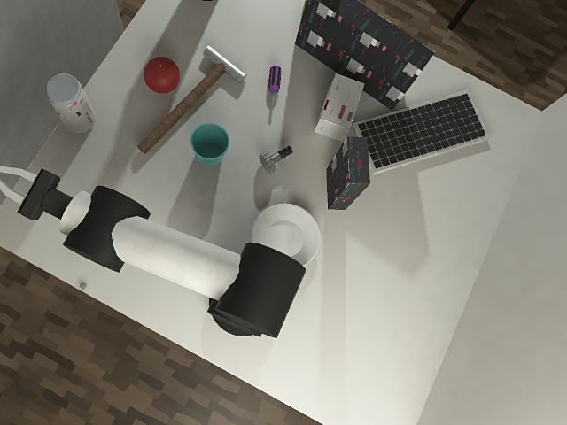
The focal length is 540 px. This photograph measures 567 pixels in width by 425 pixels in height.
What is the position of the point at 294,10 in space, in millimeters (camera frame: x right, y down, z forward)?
(27, -493, 1305)

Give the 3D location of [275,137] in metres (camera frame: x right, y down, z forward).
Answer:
(-0.017, -0.169, 1.213)

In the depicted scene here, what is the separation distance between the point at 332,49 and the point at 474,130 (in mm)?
382

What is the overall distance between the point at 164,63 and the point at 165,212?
0.323m

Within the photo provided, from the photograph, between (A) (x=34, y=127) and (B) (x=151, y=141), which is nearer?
(B) (x=151, y=141)

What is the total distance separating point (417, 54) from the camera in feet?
3.622

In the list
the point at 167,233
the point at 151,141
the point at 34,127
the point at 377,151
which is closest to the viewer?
the point at 167,233

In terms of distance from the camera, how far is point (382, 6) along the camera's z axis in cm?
220.0

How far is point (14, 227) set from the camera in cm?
108.4

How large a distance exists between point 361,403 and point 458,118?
680mm

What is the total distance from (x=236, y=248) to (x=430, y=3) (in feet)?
5.276

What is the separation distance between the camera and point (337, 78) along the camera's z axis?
1.193 m

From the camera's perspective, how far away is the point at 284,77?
4.117 ft

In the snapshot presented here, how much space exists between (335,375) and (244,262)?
396 mm

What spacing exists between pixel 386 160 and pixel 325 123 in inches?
6.53

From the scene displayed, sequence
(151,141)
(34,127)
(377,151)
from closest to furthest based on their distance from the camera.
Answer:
(151,141), (377,151), (34,127)

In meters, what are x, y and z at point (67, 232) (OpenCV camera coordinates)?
(-0.373, 0.035, 0.910)

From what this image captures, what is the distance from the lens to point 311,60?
1.276 meters

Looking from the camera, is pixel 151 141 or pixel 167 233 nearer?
pixel 167 233

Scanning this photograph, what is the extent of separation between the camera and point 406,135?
1.242 metres

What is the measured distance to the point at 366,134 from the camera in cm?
122.6

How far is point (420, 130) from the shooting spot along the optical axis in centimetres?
125.0
